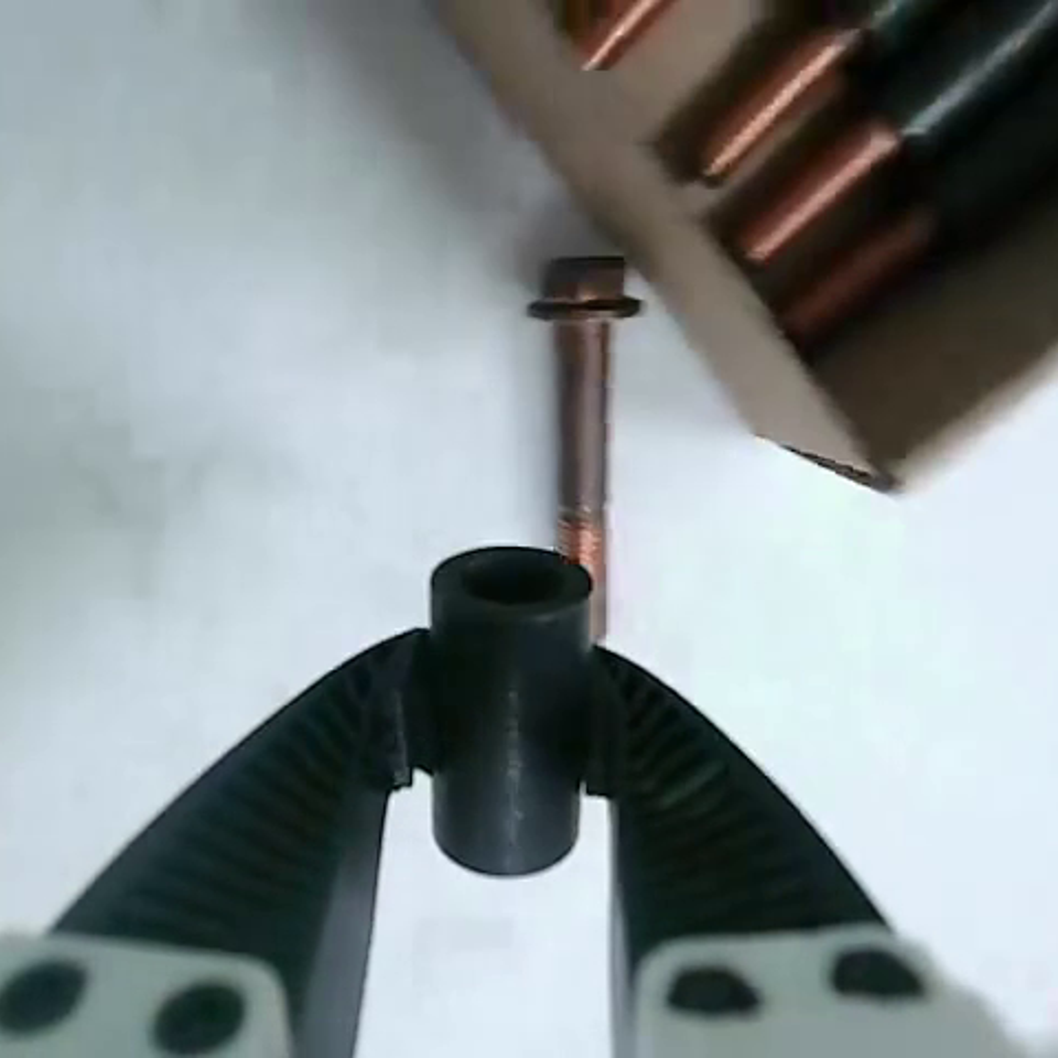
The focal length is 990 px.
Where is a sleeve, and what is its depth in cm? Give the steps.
Location: (508, 662)
Edges: (497, 876), (512, 548)
Size in the image = sqrt((512 - 497)^2 + (876 - 548)^2) = 328 px
Physical size: about 4.4 cm
Distance = focal length * physical size / size in the image = 990 * 4.4 / 328 = 13.3 cm
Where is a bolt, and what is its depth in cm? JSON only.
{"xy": [580, 419], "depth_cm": 18.6}
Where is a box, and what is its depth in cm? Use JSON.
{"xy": [719, 276], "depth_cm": 14.4}
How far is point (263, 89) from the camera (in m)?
0.173
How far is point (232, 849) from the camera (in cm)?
9.4
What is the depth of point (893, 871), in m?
0.233
